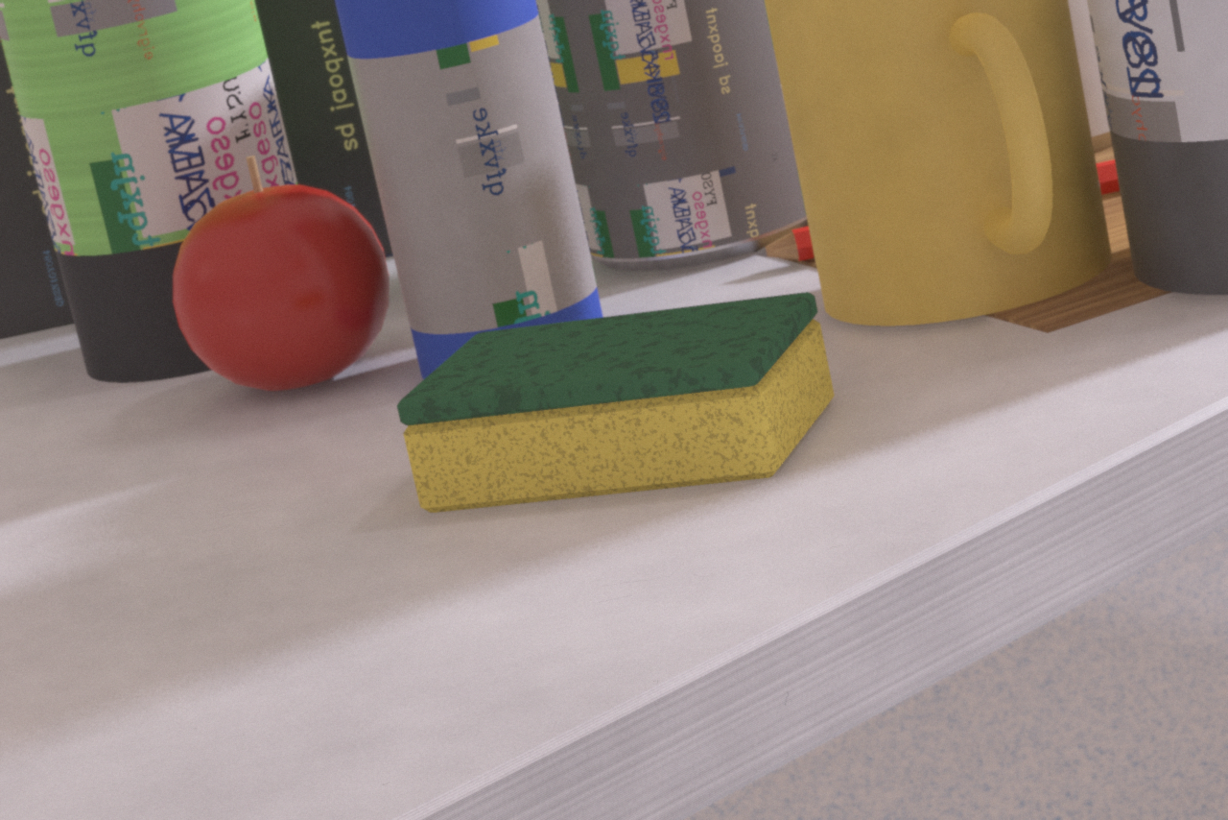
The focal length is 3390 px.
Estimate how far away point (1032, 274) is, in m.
0.882
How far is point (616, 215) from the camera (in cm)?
100.5
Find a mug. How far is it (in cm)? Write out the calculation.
Position in the image: (940, 154)
Opposite edges: (798, 170), (1088, 120)
Size in the image = sqrt((1088 - 798)^2 + (170 - 120)^2) = 294 px
Real size ≈ 7.7 cm
Depth = focal length * real size / size in the image = 3390 * 7.7 / 294 = 88.8 cm
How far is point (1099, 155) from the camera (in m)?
1.034
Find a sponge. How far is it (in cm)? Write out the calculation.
Position in the image: (618, 404)
Opposite edges: (404, 432), (831, 379)
Size in the image = sqrt((831 - 404)^2 + (432 - 379)^2) = 430 px
Real size ≈ 10.5 cm
Depth = focal length * real size / size in the image = 3390 * 10.5 / 430 = 82.8 cm
